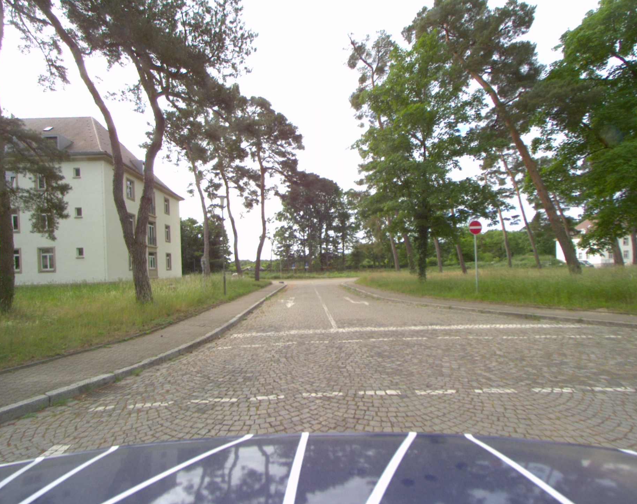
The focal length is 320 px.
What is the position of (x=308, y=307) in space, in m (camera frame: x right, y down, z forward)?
(-0.51, 2.52, 14.22)

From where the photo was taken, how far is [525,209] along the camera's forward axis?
150 ft

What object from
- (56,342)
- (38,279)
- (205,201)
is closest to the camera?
(56,342)

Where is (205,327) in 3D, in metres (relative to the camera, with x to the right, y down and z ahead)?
(-3.42, 2.28, 9.24)

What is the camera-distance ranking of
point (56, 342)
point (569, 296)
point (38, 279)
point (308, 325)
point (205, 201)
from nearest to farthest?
point (56, 342) → point (308, 325) → point (569, 296) → point (205, 201) → point (38, 279)

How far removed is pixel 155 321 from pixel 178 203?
37.5 metres

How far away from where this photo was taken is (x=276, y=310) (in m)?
13.7

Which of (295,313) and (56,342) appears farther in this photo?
(295,313)

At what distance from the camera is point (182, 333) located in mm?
8418

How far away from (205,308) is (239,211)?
1041 inches

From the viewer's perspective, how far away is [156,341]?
7.65 m

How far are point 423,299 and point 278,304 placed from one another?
7.06 metres

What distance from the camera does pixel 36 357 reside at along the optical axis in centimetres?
569

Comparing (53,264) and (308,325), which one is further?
(53,264)

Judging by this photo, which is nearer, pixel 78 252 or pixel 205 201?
pixel 205 201

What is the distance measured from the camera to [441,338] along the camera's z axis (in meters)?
7.52

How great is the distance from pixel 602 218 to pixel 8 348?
23907mm

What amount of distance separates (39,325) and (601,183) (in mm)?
26160

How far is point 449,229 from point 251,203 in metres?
26.0

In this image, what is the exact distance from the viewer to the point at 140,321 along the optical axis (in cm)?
901

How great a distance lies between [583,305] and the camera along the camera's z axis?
33.5 feet

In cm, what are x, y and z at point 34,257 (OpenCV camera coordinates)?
(-2472, 55, 2657)

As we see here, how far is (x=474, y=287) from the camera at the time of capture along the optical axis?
1398cm
